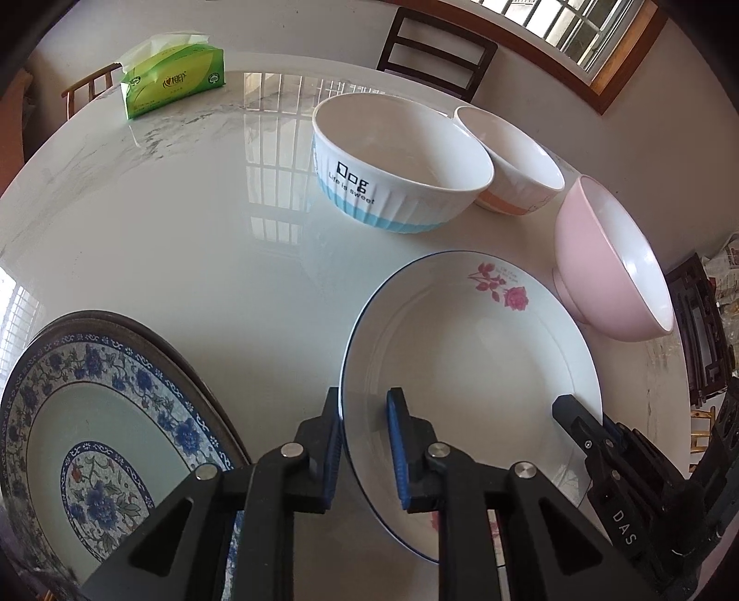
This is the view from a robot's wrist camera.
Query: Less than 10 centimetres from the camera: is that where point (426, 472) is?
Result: yep
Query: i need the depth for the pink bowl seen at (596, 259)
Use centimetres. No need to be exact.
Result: 13 centimetres
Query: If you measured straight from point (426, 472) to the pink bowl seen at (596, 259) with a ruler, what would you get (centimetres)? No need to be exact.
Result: 17 centimetres
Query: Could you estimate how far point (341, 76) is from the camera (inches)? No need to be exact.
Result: 12 inches
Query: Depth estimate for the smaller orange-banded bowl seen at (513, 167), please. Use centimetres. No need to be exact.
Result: 15 centimetres
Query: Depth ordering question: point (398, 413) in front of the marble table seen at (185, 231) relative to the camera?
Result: yep
